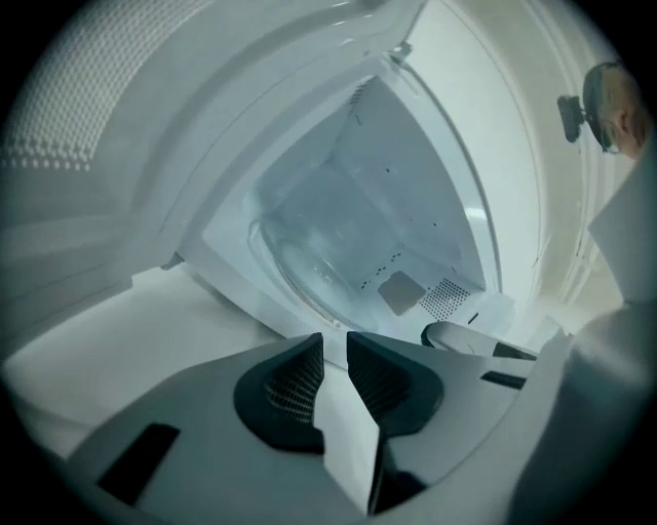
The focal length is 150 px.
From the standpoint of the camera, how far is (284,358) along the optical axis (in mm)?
65

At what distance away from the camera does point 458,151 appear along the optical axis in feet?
0.313

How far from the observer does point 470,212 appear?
119 mm

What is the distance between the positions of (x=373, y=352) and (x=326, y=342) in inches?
4.49

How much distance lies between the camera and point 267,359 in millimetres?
63

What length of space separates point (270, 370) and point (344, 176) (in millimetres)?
323

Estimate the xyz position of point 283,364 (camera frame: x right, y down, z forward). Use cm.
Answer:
(-2.1, 4.8, 6.1)

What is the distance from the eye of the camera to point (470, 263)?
0.166 meters

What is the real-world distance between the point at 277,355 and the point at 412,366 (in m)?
0.062

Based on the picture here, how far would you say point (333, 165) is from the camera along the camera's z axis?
0.912 feet

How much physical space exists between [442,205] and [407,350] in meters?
0.162

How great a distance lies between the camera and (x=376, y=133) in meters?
0.135

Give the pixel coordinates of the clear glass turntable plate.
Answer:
(309, 257)

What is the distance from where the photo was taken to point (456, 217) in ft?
0.463

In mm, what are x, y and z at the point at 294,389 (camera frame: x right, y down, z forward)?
(-19, 69, 68)
